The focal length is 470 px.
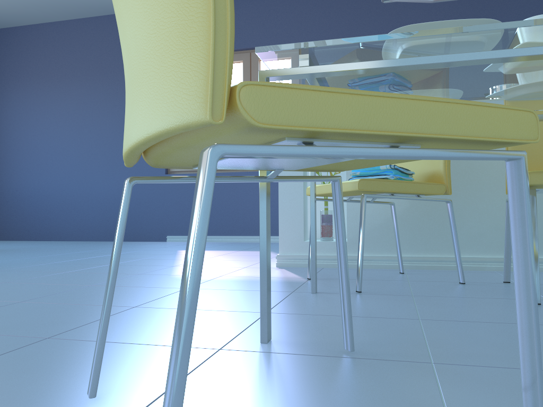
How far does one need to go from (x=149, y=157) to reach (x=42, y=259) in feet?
8.52

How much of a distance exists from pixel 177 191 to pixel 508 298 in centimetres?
392

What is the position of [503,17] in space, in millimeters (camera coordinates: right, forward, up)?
(2075, 4206, 1667)

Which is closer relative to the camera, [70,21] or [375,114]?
[375,114]

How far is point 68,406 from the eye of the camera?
2.08 feet

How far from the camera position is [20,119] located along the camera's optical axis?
5438 mm

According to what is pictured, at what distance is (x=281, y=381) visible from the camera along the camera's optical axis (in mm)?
724

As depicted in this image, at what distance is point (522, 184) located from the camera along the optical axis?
54cm

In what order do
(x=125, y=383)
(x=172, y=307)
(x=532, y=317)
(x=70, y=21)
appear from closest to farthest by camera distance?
(x=532, y=317), (x=125, y=383), (x=172, y=307), (x=70, y=21)

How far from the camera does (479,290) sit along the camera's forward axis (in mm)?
1587

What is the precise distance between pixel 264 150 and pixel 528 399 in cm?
45

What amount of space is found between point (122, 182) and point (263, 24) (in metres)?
2.23

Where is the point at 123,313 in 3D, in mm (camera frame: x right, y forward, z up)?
(-395, 1254, -293)

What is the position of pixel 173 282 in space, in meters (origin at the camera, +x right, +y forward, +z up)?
(-0.39, 1.85, -0.31)

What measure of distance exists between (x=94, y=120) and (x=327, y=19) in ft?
8.96

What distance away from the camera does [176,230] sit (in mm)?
4927

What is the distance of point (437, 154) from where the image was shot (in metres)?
0.48

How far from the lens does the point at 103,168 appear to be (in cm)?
516

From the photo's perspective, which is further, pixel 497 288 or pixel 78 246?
pixel 78 246

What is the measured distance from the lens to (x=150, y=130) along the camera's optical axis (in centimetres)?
47

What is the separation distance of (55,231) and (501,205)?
4.69 m

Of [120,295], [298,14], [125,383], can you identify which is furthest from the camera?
[298,14]

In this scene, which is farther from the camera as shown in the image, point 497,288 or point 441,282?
point 441,282
